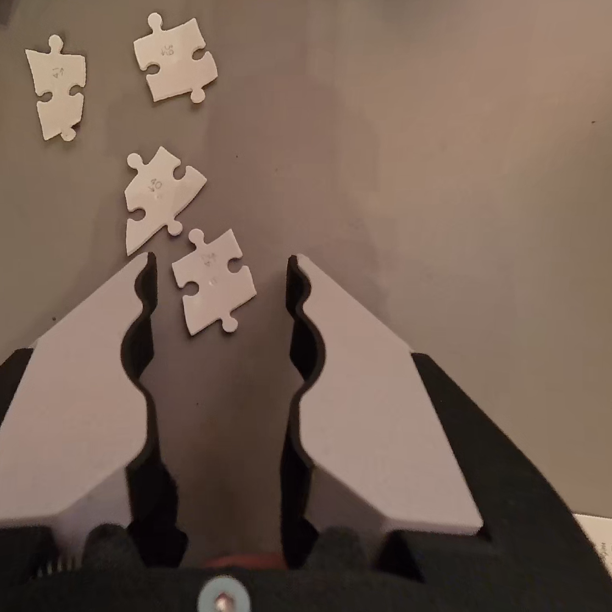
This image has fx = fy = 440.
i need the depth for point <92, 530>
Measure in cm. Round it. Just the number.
6
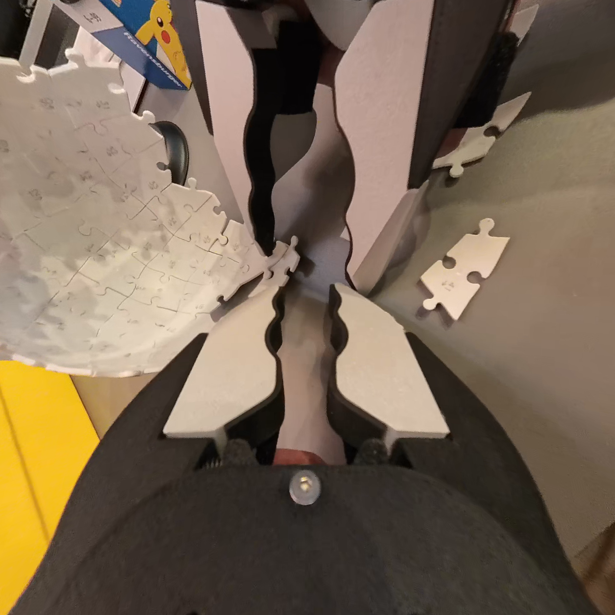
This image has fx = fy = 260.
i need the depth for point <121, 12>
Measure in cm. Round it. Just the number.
16
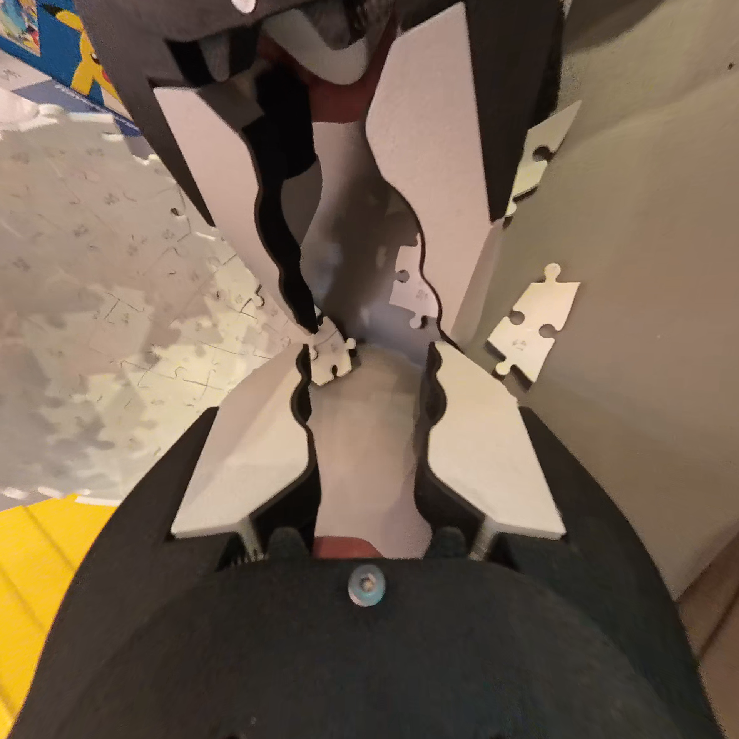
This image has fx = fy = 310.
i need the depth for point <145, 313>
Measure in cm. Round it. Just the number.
16
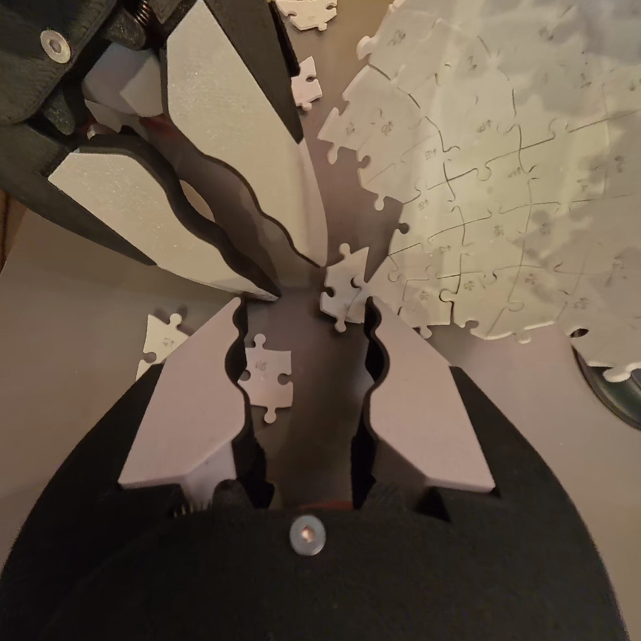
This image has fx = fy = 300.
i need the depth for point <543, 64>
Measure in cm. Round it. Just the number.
10
